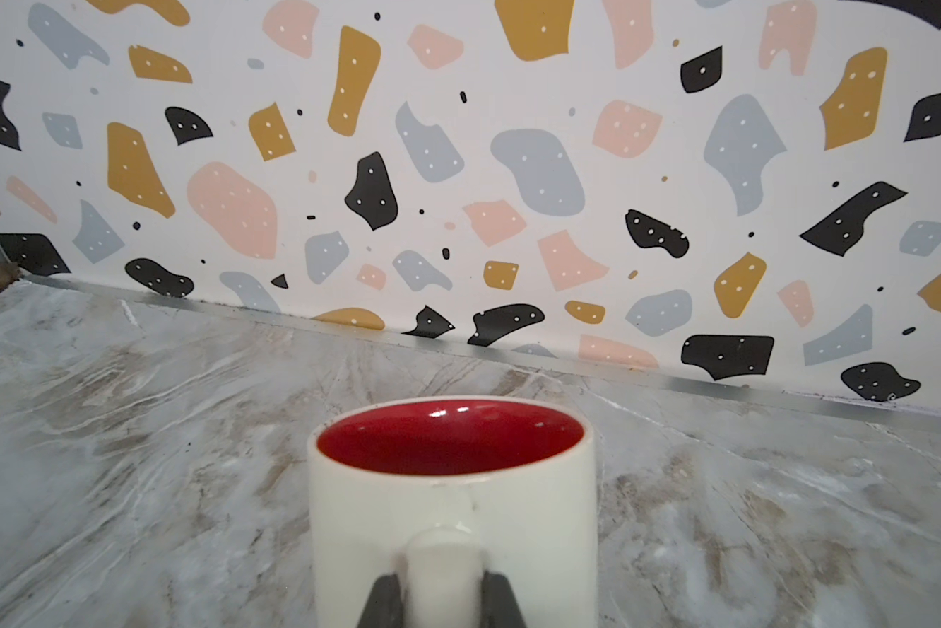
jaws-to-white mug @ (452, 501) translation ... right by 0 mm / up by 18 mm / forward by 7 mm
